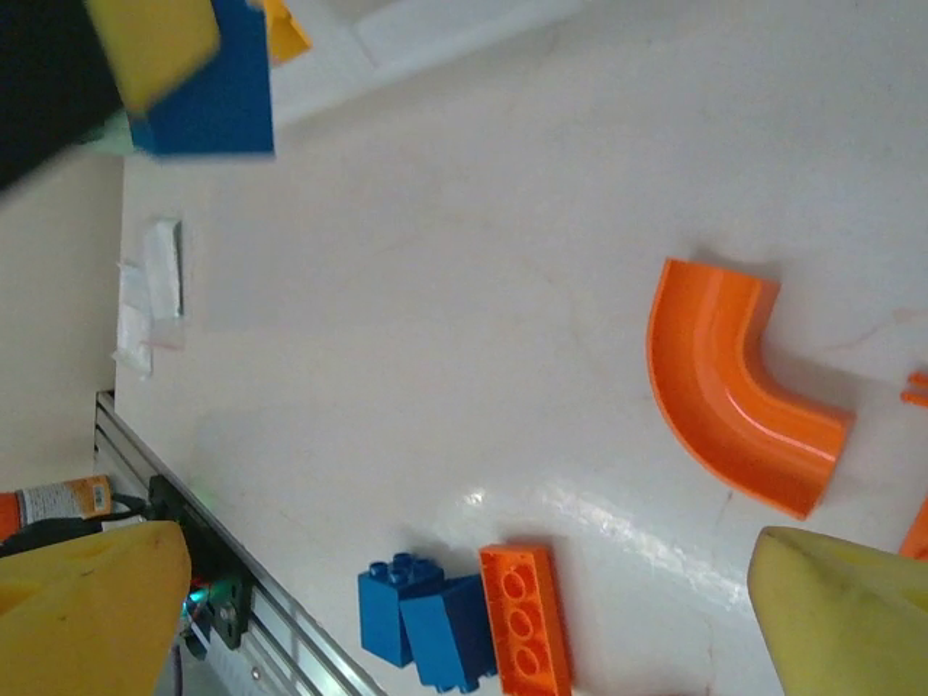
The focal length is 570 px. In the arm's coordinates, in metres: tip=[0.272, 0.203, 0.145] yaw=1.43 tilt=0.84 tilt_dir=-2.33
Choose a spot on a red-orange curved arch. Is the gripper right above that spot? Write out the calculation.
Red-orange curved arch: pixel (734, 384)
Going straight down, the gripper lands at: (718, 447)
Gap right in the image ≈ 0.004 m
Gap up in the image ≈ 0.021 m
Image right, in the arm's axes = (cos(yaw), sin(yaw)) = (cos(1.43), sin(1.43)) = (0.140, 0.990)
Image up, in the arm's axes = (-sin(yaw), cos(yaw)) = (-0.990, 0.140)
Move = gap right · image right + gap up · image up = 0.004 · (0.140, 0.990) + 0.021 · (-0.990, 0.140) = (-0.020, 0.007) m
Goal = tip + move = (0.272, 0.203) + (-0.020, 0.007) = (0.252, 0.210) m
Length of the move = √((-0.020)² + 0.007²) = 0.021 m
Lined up (within 0.02 m)? 0.021 ≥ 0.02, so no
